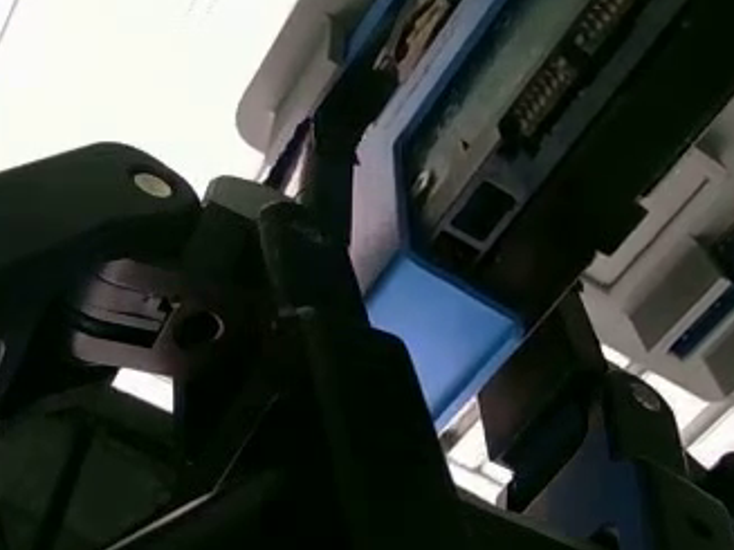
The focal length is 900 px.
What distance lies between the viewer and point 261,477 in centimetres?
8.3

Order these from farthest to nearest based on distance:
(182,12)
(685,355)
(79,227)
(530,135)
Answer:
(685,355), (182,12), (530,135), (79,227)

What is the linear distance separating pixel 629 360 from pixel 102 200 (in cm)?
26.4

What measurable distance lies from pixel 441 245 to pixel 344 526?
5.8 centimetres

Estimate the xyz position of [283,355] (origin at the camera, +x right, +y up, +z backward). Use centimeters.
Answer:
(-0.9, -0.8, -9.3)

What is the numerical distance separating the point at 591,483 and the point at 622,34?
55 millimetres

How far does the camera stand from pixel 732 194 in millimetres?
285

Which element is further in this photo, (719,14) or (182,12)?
(182,12)

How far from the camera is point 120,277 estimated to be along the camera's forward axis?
0.330 ft

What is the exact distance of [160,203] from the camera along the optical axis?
0.104 metres

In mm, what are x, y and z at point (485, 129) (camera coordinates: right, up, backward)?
(16, 20, -122)

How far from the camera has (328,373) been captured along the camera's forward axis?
0.087m

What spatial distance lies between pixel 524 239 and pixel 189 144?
0.182m

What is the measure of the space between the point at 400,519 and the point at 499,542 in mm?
16

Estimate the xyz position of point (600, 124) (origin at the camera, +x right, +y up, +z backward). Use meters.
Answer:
(0.030, 0.019, -0.114)

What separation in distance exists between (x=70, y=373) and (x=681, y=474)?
74mm

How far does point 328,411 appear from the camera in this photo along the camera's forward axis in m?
0.081

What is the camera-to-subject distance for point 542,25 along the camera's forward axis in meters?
0.121

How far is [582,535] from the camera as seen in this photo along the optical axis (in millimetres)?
104

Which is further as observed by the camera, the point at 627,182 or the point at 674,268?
the point at 674,268

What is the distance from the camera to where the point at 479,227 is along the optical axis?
0.399ft

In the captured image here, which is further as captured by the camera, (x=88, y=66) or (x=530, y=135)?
(x=88, y=66)

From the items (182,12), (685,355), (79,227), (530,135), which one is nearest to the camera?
(79,227)
